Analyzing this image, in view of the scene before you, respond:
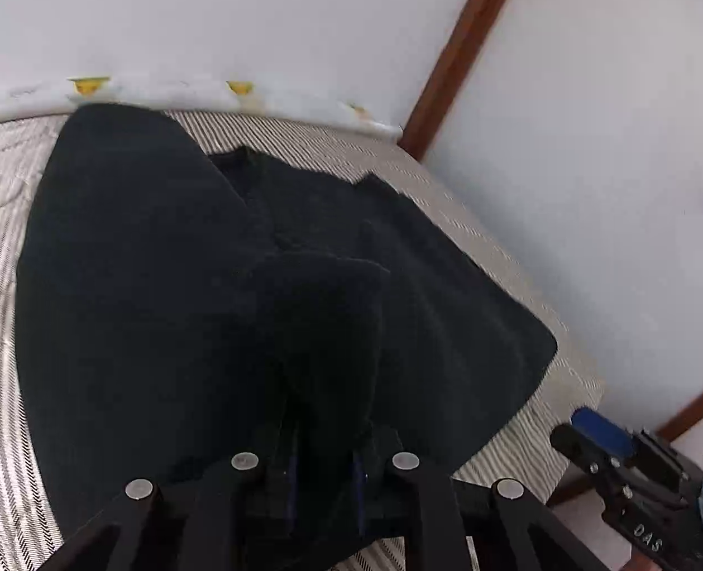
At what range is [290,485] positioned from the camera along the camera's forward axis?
0.219 feet

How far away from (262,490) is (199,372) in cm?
6.3

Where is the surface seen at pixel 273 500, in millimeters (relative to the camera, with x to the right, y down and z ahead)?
(-16, 47, 62)

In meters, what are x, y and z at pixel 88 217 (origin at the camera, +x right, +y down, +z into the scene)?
(-0.130, -0.037, 0.132)

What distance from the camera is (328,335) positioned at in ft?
0.31

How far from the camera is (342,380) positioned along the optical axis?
0.306 feet

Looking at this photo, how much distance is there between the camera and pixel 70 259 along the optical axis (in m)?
0.12

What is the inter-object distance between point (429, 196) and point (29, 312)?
53.4 cm

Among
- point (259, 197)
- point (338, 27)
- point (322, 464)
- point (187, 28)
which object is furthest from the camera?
point (338, 27)

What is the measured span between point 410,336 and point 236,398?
0.409ft

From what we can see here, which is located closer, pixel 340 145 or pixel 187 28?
pixel 187 28

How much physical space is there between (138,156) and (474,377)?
0.27 m

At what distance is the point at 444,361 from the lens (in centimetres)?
21.4

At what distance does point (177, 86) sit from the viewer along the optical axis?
0.39 m

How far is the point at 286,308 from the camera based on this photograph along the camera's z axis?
3.83 inches

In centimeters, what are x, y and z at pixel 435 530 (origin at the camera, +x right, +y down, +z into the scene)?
(1.7, 4.5, 5.0)

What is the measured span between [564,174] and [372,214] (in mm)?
453

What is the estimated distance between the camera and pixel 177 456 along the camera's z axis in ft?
0.31

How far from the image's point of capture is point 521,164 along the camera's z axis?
0.59 meters

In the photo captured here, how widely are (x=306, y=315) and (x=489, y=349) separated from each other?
207 mm

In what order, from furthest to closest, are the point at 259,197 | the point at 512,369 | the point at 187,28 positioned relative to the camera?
the point at 187,28
the point at 259,197
the point at 512,369

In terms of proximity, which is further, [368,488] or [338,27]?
[338,27]

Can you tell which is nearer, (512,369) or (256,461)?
(256,461)
